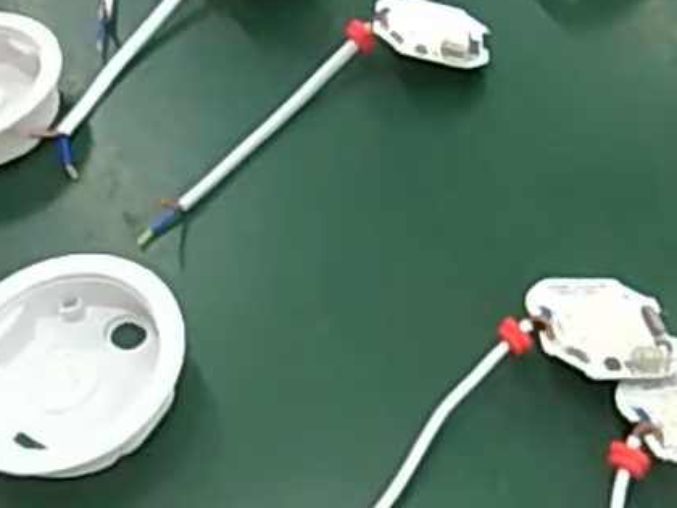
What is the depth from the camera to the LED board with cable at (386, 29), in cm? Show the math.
Opposite edges: (138, 241), (490, 53)
Actual size across the view ≈ 15.8 cm
Apparent size = sqrt((490 - 138)^2 + (241 - 53)^2) = 399 px
Focal length ≈ 1090 px
Distance = focal length * actual size / apparent size = 1090 * 15.8 / 399 = 43.2 cm
